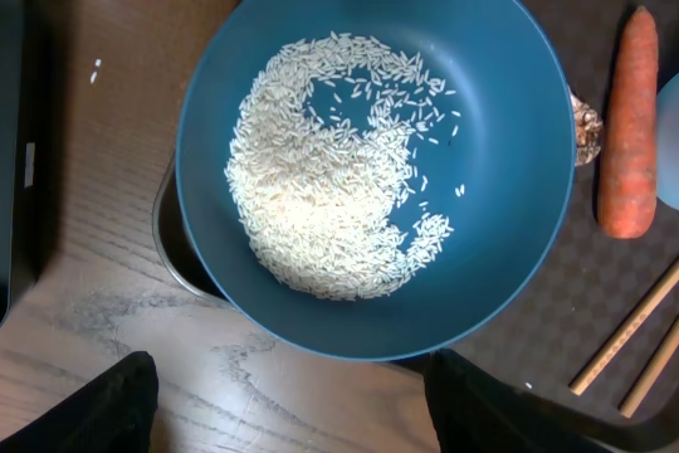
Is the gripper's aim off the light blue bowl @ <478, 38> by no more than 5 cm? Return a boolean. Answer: False
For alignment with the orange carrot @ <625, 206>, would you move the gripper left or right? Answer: Right.
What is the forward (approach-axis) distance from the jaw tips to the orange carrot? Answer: 16.1 cm.
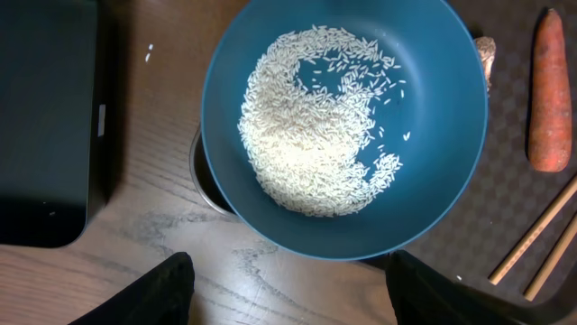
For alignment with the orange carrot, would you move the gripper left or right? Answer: Right.
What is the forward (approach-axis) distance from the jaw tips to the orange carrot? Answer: 16.0 cm.
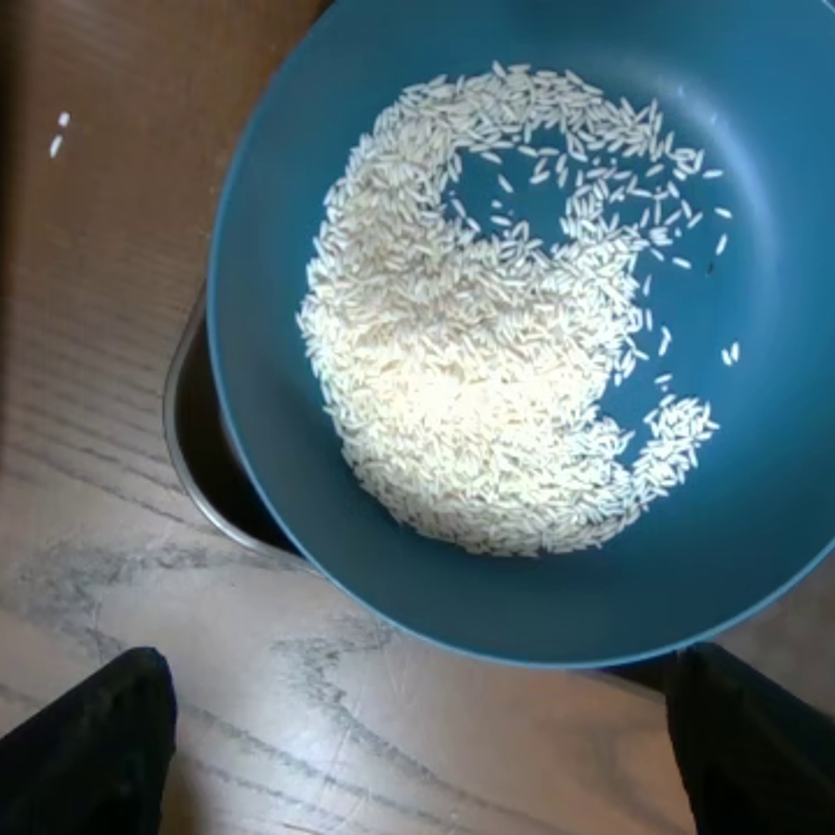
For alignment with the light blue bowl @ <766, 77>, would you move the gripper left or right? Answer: Right.
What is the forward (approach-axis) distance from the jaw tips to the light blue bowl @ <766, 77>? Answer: 16.7 cm.
